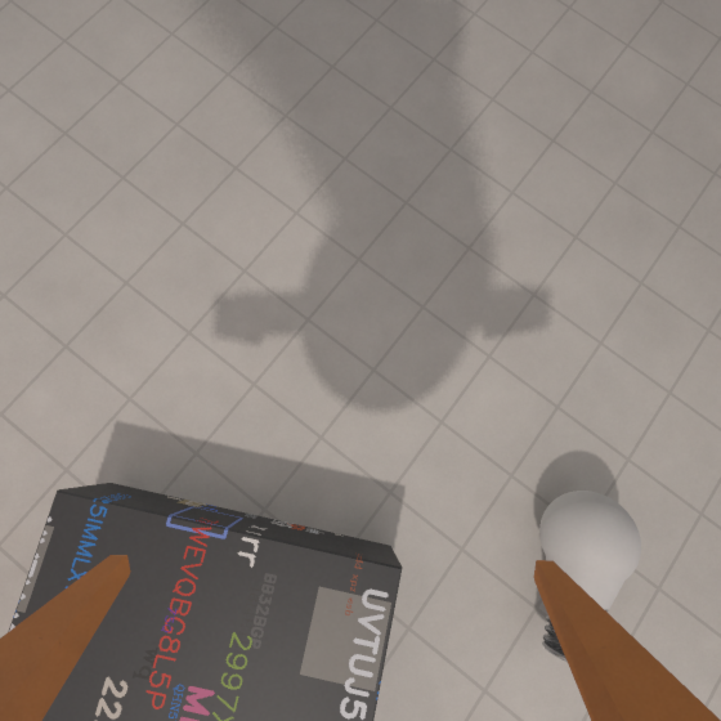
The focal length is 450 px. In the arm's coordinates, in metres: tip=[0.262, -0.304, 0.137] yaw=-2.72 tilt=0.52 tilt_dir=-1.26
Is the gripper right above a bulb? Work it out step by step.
Bulb: at (589, 547)
Where the gripper would land: (335, 507)
Gap right in the picture: about 0.115 m
Gap up in the picture: about -0.013 m
Picture right, in the arm's axes = (cos(yaw), sin(yaw)) = (cos(-2.72), sin(-2.72)) = (-0.912, -0.409)
Picture up, in the arm's axes = (-sin(yaw), cos(yaw)) = (0.409, -0.912)
Move = gap right * picture right + gap up * picture up = 0.115 * (-0.912, -0.409) + (-0.013) * (0.409, -0.912) = (-0.110, -0.035) m
New position = tip + move = (0.262, -0.304) + (-0.110, -0.035) = (0.152, -0.339) m
Length of the move = sqrt((-0.110)^2 + (-0.035)^2) = 0.115 m
Lined up (within 0.02 m)? 0.115 >= 0.02, so no
